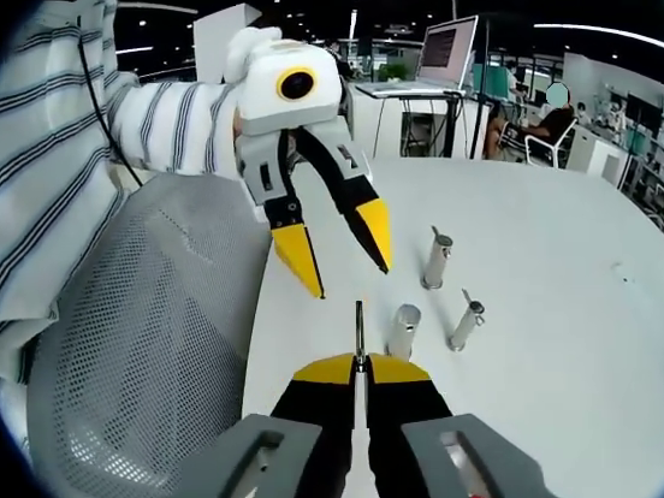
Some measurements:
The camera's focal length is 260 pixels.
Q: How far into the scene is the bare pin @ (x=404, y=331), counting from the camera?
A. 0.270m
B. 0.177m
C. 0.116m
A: B
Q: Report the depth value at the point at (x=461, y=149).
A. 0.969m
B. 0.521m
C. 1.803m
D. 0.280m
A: C
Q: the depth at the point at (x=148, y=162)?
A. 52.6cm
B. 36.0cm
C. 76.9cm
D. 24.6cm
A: D
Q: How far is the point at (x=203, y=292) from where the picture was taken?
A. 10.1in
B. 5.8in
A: A
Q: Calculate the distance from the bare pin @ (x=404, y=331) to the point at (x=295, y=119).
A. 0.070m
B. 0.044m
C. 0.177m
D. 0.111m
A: C
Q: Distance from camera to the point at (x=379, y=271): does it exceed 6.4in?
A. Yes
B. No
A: A
